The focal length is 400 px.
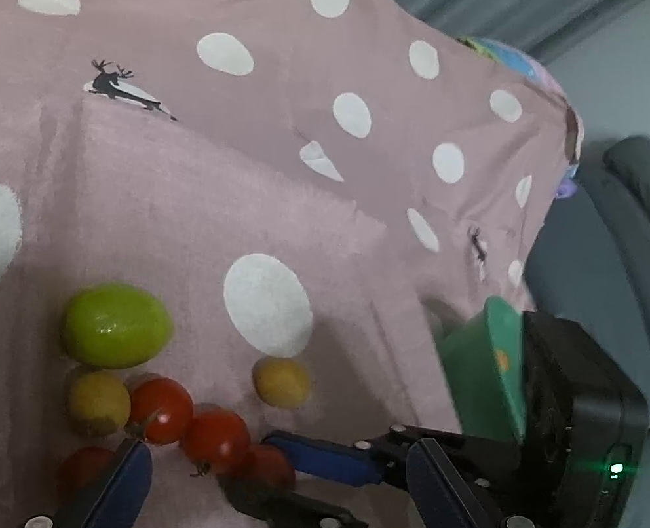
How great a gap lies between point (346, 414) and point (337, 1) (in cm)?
52.5

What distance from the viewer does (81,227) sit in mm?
173

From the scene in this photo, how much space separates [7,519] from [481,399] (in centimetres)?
28.3

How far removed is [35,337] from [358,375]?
0.20 meters

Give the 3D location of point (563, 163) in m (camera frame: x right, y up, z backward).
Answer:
(0.501, 0.231, -0.730)

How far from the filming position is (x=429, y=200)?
613 mm

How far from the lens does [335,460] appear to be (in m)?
0.17

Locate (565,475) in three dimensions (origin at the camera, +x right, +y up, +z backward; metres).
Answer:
(0.070, -0.055, -0.088)

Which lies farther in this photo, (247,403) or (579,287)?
(579,287)

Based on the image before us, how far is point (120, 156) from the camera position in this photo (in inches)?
7.96

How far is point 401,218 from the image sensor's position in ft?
1.61

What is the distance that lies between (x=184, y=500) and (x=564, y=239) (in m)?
0.96

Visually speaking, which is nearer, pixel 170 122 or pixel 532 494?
pixel 532 494

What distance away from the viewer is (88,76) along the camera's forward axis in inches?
9.55

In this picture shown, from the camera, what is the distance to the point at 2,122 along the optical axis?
0.15 meters

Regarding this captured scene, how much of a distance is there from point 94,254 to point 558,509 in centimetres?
21.6

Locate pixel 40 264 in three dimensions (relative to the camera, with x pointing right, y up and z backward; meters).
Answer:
(-0.109, 0.004, -0.129)

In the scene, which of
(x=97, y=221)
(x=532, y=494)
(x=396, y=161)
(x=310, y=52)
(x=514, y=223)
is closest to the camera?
(x=532, y=494)

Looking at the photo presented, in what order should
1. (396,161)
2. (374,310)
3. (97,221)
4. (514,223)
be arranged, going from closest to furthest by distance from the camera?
(97,221), (374,310), (396,161), (514,223)

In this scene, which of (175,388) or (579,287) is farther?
(579,287)

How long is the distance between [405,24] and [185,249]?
1.835 feet

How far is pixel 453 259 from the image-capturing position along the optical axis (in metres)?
0.57

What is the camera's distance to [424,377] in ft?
0.92
